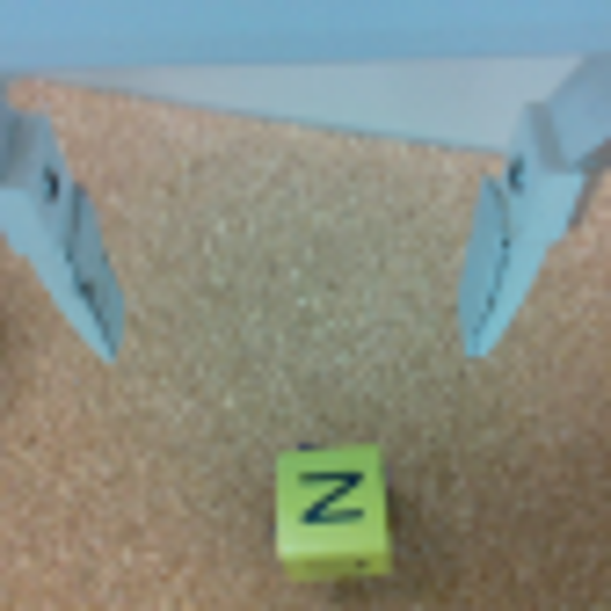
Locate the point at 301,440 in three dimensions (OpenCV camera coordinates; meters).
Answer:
(-0.005, 0.058, 0.332)

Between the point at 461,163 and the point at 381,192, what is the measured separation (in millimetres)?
45

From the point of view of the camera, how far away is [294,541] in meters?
0.245

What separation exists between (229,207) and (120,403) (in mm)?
118

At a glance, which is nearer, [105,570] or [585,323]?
[105,570]

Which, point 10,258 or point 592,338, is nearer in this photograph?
point 592,338

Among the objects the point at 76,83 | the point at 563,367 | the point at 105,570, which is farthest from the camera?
the point at 76,83

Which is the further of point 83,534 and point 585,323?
point 585,323

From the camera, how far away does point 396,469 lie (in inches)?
12.66

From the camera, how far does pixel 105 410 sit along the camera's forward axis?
350 mm

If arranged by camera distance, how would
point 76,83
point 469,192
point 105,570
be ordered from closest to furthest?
1. point 105,570
2. point 469,192
3. point 76,83

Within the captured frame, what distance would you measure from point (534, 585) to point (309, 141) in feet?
0.814

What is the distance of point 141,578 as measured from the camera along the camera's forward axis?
0.311m

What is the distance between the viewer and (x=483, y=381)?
33.6 cm

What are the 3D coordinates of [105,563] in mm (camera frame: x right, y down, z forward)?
(-85, 105, 316)

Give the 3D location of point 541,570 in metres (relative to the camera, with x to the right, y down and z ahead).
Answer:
(0.088, 0.102, 0.296)

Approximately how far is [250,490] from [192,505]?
25 millimetres

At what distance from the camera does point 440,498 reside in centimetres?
31.4

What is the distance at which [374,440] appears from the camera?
329mm

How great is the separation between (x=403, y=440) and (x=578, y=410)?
7.4 centimetres

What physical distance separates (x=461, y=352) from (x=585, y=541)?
0.303 feet

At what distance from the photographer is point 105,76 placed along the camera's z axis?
17.75 inches

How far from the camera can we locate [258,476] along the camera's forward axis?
327 millimetres
